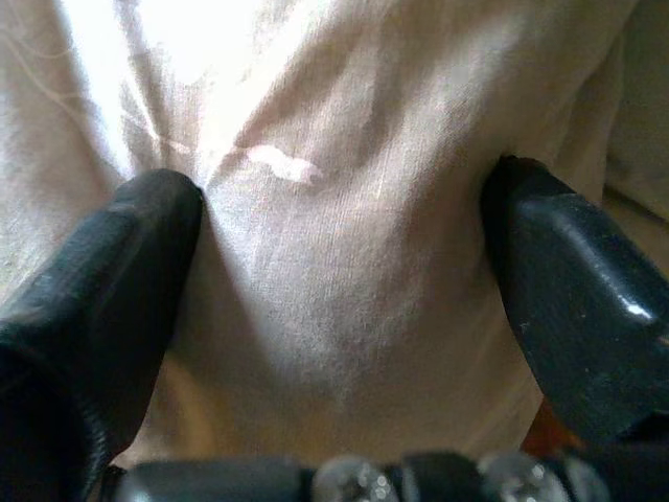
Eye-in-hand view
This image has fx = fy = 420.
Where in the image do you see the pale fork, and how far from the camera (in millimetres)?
No pale fork in view
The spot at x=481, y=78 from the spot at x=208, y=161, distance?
52 mm
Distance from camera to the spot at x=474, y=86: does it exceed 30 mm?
Yep
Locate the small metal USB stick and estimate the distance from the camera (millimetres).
Not found
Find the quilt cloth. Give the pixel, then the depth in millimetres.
x=335, y=263, 77 mm
